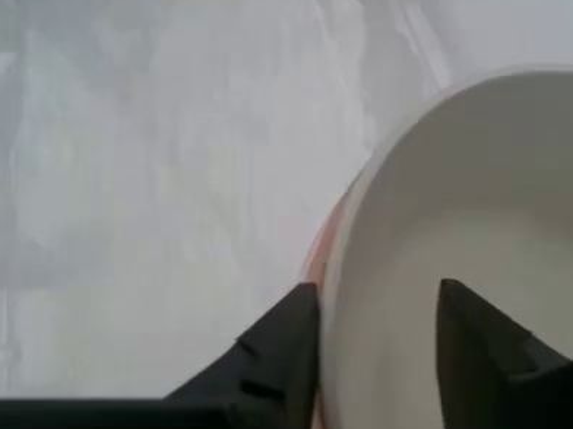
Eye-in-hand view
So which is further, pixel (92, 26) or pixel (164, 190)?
pixel (92, 26)

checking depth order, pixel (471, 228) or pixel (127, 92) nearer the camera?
pixel (471, 228)

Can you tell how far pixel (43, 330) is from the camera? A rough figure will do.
11 in

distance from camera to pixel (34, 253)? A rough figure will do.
12 in

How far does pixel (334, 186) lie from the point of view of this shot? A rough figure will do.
11 in

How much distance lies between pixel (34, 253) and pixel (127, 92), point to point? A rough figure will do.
5 in

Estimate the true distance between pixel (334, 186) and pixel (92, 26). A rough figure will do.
10 in

